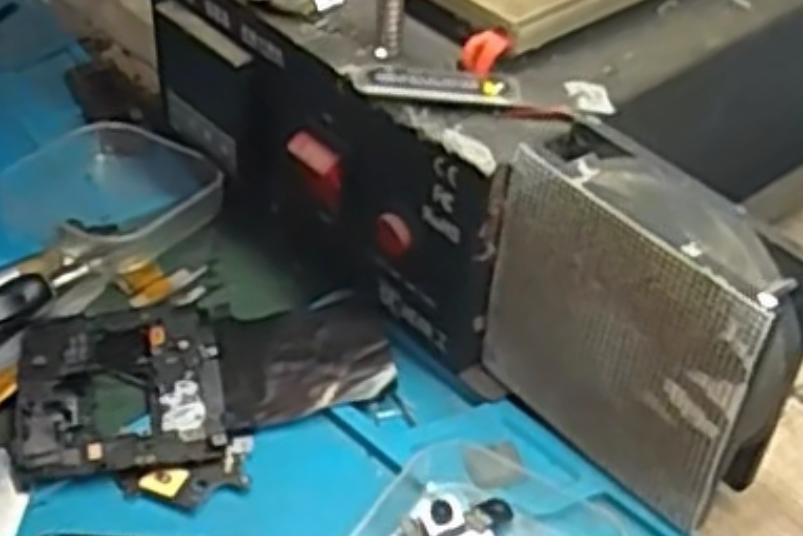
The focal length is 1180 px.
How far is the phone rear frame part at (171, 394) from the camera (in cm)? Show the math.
Endpoints: (7, 440), (248, 440)
True size ≈ 7.1 cm
Size in the image = 248 - 7 = 241 px
Distance from the camera = focal length · true size / size in the image = 1180 · 7.1 / 241 = 34.8 cm
